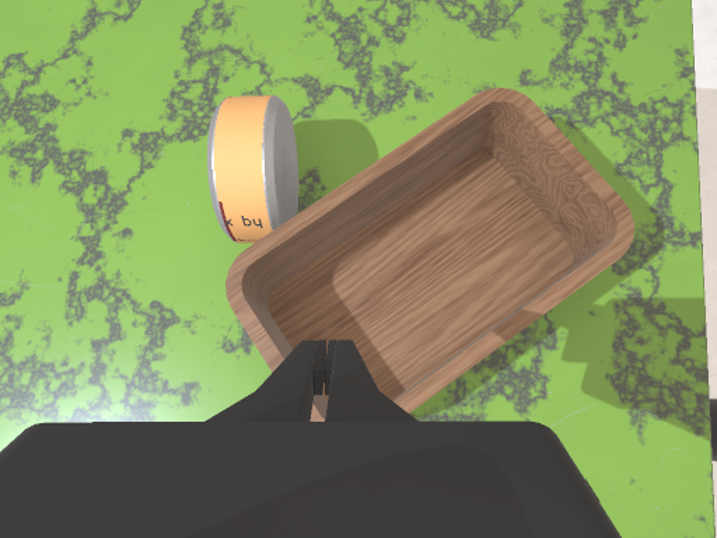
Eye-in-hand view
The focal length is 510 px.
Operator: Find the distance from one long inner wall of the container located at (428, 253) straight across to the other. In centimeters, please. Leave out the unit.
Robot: 10
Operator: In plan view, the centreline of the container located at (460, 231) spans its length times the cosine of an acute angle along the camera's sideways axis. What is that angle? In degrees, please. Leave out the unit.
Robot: 35
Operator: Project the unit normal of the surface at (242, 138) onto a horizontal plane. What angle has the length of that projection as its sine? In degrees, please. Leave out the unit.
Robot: 1
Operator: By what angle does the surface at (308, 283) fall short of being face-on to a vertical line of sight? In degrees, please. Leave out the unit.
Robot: 0
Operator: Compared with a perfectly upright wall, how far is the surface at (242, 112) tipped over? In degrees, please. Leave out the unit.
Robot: 68
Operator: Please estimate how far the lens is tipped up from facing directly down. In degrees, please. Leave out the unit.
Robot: 14
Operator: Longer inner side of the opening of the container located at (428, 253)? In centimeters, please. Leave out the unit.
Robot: 18
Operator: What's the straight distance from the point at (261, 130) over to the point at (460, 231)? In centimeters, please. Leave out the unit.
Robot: 14
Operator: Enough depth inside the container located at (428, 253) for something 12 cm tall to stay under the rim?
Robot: no
